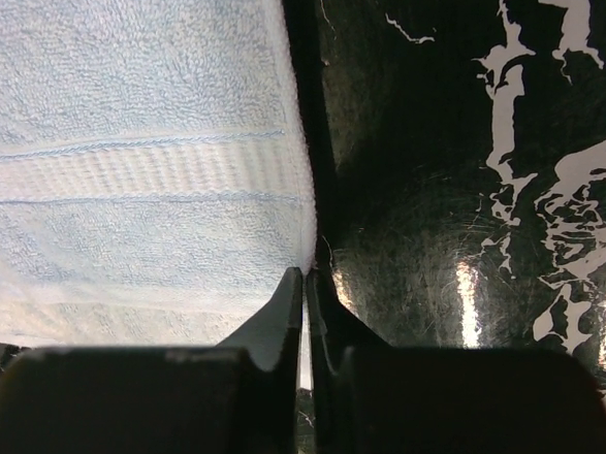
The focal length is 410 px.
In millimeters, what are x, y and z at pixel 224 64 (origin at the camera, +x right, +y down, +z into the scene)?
(-24, -49, 122)

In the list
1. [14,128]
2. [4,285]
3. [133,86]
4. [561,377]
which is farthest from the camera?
[4,285]

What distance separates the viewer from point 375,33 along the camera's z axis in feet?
0.347

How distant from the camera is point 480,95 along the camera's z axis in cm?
10.8

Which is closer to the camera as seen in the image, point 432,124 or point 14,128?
point 432,124

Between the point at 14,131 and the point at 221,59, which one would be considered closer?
the point at 221,59

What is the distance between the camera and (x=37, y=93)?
14.7cm

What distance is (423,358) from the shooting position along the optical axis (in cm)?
3.3

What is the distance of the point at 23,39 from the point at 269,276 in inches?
4.75

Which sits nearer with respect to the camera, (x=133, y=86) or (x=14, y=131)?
(x=133, y=86)

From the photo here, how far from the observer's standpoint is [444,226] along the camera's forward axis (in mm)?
135

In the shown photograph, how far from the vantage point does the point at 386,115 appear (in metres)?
0.118

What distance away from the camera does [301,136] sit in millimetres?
129

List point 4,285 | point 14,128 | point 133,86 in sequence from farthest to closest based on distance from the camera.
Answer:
point 4,285 → point 14,128 → point 133,86

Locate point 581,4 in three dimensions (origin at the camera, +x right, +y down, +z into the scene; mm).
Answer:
(64, -51, 90)

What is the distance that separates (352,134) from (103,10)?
84 mm

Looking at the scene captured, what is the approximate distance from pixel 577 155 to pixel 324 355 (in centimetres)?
9.2

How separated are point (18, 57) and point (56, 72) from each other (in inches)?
0.57

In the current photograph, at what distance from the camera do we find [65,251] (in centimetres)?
19.7

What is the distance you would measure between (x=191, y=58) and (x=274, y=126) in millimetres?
32

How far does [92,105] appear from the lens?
0.144 m

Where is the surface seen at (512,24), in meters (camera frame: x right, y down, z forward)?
(0.051, -0.049, 0.096)

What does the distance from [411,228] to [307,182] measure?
0.039 meters
